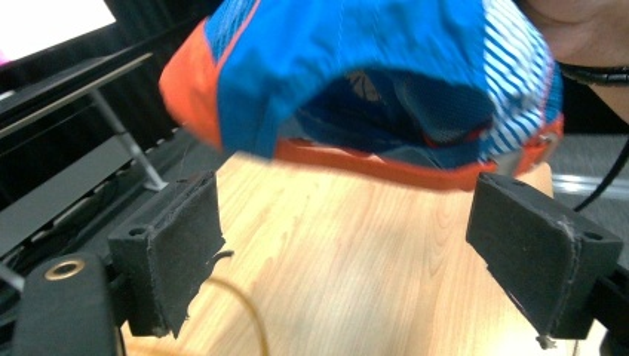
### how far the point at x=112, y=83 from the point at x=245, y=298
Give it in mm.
2151 millimetres

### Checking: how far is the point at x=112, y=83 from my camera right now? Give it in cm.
204.1 centimetres

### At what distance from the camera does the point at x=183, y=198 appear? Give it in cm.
8.3 centimetres

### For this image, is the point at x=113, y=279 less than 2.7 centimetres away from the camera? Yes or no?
No

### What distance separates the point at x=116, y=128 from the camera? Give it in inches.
64.8 inches

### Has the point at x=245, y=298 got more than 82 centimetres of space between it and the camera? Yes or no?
No

